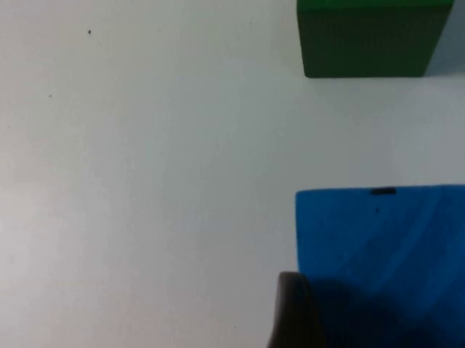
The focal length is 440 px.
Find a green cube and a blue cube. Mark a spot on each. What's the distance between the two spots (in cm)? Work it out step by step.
Green cube: pixel (374, 37), depth ≈ 16.7 cm
Blue cube: pixel (378, 262), depth ≈ 11.9 cm
Difference across the image ≈ 7.7 cm
Depth difference = 16.7 - 11.9 = 4.8 cm
Total distance = sqrt(difference across the image^2 + depth difference^2) = sqrt(7.7^2 + 4.8^2) = 9.1 cm
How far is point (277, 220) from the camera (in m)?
0.191
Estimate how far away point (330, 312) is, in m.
0.118
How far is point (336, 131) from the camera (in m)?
0.194
